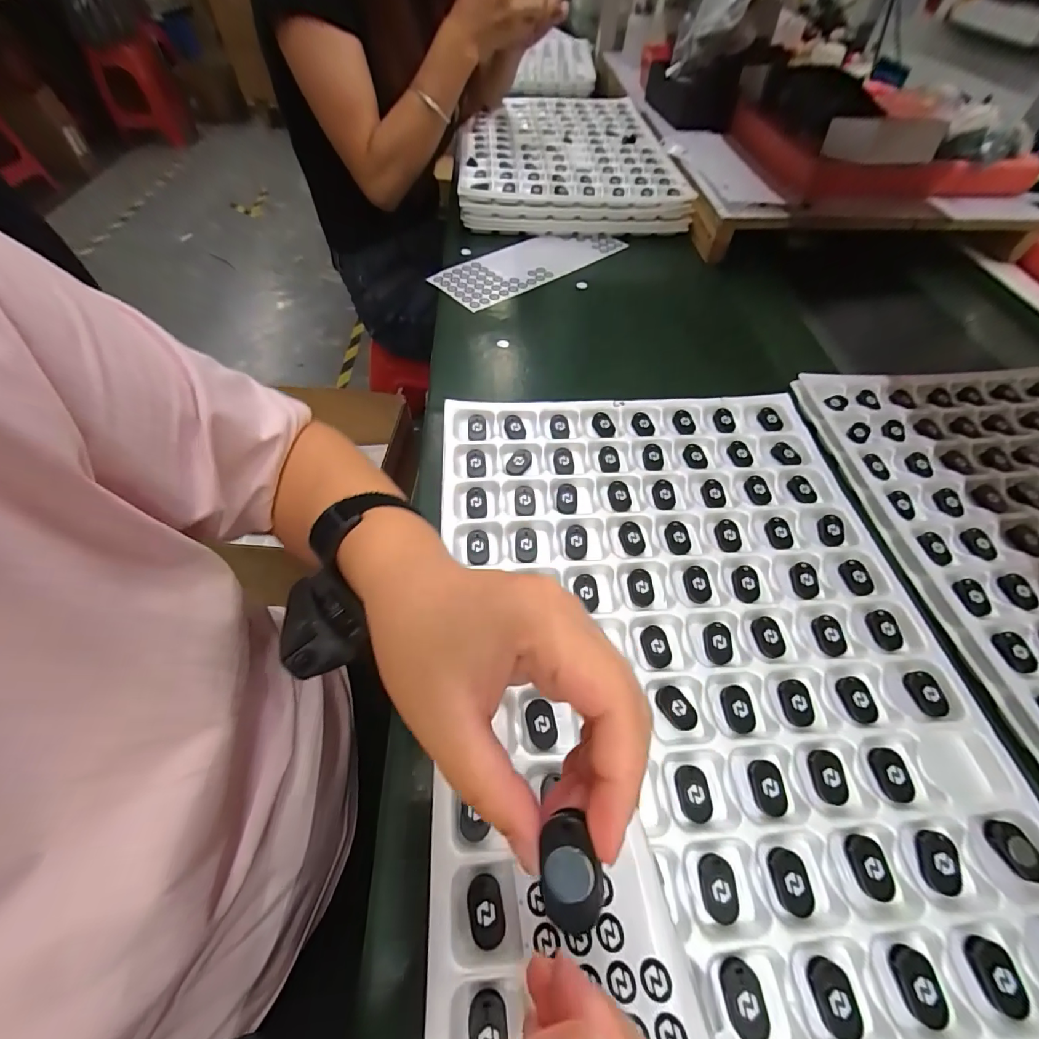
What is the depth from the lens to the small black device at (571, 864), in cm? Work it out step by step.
Edge pixels: (570, 808), (574, 937)
Actual span across the view ≈ 3.8 cm
Span in pixels = sqrt((574 - 570)^2 + (937 - 808)^2) = 129 px
Focal length ≈ 440 px
Distance from the camera = focal length * actual span / span in pixels = 440 * 3.8 / 129 = 13.0 cm
